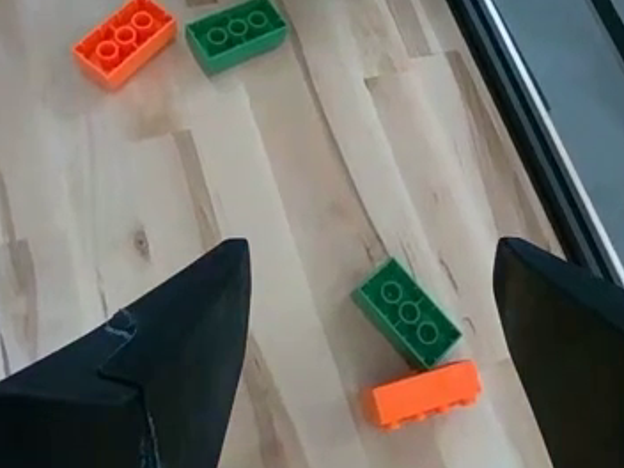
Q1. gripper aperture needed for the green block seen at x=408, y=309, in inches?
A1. Roughly 1.5 inches.

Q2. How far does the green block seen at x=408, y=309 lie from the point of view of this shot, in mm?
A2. Roughly 357 millimeters.

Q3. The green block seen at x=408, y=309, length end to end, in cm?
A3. Roughly 6.6 centimeters.

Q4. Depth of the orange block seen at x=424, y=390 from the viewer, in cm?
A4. Roughly 32.4 centimeters.

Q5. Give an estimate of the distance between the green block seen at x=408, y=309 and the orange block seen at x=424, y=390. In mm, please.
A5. Roughly 51 millimeters.

